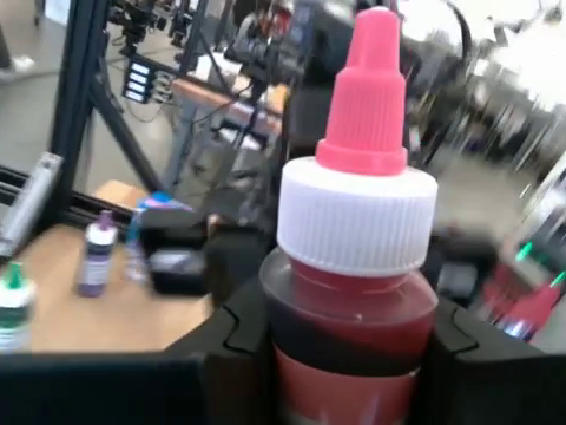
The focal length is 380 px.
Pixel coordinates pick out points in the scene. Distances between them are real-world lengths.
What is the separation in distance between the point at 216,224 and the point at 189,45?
204.5cm

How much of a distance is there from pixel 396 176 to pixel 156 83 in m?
1.961

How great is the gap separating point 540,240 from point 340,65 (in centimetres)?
383.6

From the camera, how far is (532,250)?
3230 mm

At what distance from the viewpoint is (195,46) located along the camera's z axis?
201.5cm

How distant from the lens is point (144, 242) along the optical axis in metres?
0.193

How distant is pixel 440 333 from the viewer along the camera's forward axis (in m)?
0.065

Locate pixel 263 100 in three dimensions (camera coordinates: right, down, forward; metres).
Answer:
(-0.097, -0.566, 1.945)

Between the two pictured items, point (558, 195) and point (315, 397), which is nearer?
point (315, 397)

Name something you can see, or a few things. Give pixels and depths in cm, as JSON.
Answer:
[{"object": "white cap", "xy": [357, 218], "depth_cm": 5.5}]

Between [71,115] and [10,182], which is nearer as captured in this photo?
[71,115]

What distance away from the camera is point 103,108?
533 millimetres

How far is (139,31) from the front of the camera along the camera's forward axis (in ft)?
5.839

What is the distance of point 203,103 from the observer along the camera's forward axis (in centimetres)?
176.3

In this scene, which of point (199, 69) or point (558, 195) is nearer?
point (199, 69)

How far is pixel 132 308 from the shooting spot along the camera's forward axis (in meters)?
0.509

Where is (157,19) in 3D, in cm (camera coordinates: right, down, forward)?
(-63.4, -97.6, 193.9)

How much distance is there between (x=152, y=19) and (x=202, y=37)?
26.1cm
